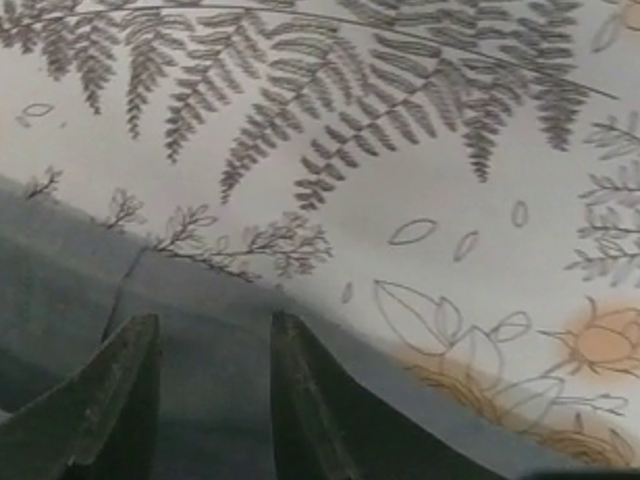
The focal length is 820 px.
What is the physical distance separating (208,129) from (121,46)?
0.106 ft

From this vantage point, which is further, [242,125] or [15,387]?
[15,387]

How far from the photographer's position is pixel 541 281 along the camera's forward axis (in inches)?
8.24

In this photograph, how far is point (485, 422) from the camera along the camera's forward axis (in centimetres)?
22.2

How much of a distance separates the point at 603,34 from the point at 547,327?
72 mm

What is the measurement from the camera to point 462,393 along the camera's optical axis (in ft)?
0.731

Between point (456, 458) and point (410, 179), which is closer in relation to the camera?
point (456, 458)

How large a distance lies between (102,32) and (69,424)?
5.83 inches

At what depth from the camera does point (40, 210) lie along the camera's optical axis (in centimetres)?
23.3

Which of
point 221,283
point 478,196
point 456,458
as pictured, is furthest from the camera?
point 221,283

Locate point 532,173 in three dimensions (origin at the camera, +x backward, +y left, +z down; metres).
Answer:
(-0.202, -0.050, -0.016)

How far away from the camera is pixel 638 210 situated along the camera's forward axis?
0.655ft

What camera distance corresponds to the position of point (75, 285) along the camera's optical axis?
23.2 centimetres

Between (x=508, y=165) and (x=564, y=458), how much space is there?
7.9cm

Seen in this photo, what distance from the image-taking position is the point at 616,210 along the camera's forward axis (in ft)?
0.658

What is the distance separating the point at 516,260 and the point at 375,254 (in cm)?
3.5

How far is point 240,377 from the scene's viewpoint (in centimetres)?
23.1

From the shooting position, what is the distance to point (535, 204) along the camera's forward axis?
0.204 metres

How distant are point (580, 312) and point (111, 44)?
0.455 feet

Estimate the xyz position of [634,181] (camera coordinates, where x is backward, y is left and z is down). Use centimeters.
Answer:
(-19.8, -7.2, -1.4)

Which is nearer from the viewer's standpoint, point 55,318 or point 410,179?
point 410,179

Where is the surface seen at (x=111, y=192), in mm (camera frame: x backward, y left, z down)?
(-226, 59, -14)

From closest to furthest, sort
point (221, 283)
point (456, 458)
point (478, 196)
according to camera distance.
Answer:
point (456, 458), point (478, 196), point (221, 283)
